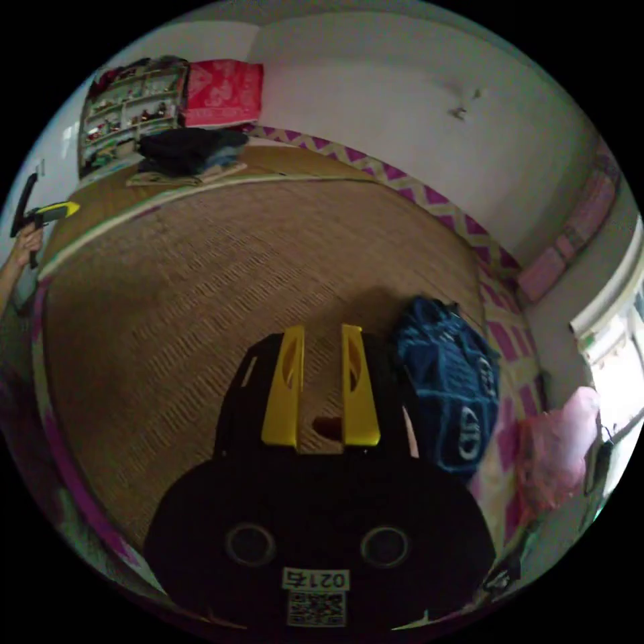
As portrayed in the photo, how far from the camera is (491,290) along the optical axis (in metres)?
0.886

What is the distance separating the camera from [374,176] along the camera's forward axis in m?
1.573

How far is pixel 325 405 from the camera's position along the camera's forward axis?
0.239 m

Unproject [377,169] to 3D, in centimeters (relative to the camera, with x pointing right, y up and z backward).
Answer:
(56.6, 163.9, -151.5)

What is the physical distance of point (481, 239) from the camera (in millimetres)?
1321

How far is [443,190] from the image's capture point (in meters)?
1.302

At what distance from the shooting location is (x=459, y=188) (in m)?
1.195

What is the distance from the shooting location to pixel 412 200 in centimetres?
151.9

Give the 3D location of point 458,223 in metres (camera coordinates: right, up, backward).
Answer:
(1.311, 1.007, -1.387)

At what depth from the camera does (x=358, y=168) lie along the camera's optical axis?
62.94 inches

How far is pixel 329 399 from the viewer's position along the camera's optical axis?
0.804 ft
